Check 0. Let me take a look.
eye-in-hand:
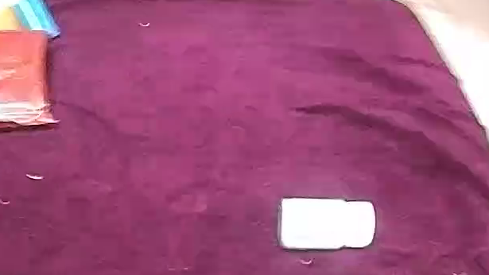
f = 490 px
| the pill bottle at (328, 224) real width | 1.4in |
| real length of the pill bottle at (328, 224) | 2.6in |
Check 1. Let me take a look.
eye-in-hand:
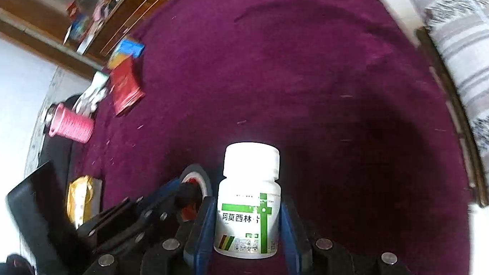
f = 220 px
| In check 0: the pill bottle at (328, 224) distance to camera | 12.2in |
